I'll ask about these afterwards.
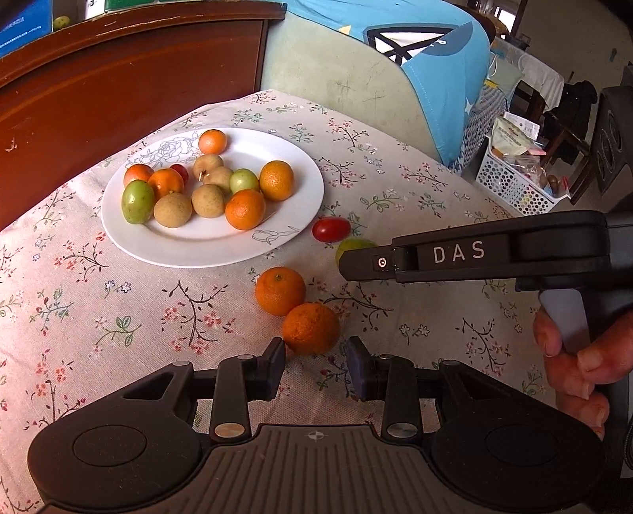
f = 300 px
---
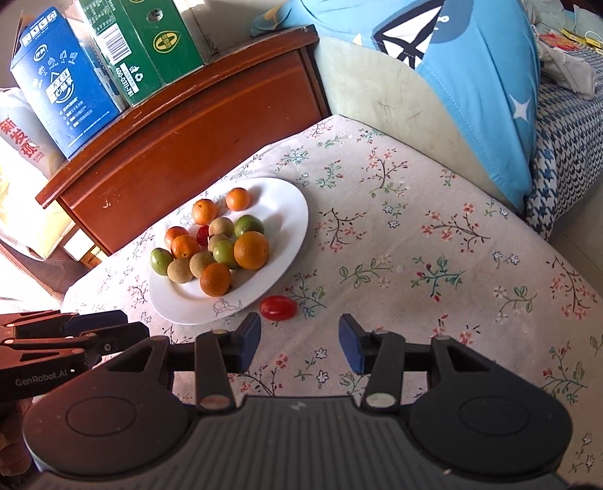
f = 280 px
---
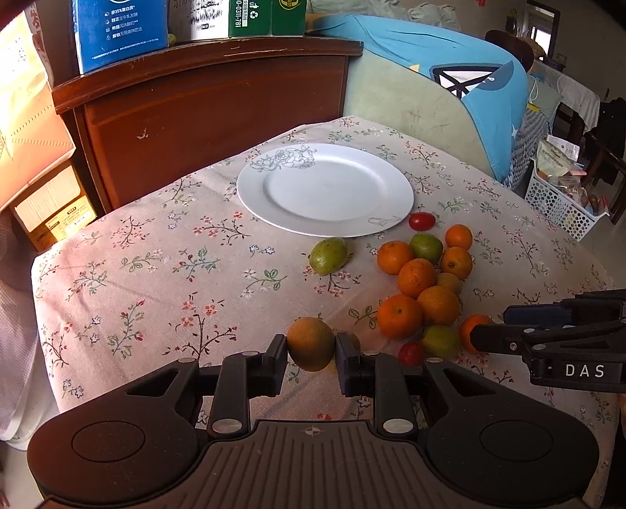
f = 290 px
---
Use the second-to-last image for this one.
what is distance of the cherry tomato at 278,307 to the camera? About 21.5 cm
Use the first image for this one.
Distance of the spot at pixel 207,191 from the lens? About 20.7 cm
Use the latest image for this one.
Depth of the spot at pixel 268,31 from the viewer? About 28.0 cm
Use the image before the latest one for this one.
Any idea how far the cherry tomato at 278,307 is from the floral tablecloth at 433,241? About 13.7 cm
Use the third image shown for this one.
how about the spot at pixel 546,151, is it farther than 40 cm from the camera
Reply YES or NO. YES
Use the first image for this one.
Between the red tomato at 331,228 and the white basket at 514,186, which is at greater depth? The white basket
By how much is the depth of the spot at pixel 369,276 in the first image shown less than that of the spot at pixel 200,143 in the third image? 18.6 cm
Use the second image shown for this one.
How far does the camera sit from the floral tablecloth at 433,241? About 21.2 cm
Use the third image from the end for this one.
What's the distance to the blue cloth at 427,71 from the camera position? About 27.6 cm
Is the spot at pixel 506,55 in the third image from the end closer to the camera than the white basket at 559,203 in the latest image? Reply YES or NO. NO
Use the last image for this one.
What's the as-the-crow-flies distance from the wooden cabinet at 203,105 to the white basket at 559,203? About 132.9 cm
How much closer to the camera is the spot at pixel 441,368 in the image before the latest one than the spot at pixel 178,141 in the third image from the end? 21.0 cm
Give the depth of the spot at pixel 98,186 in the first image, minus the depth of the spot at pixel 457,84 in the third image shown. -11.6 cm
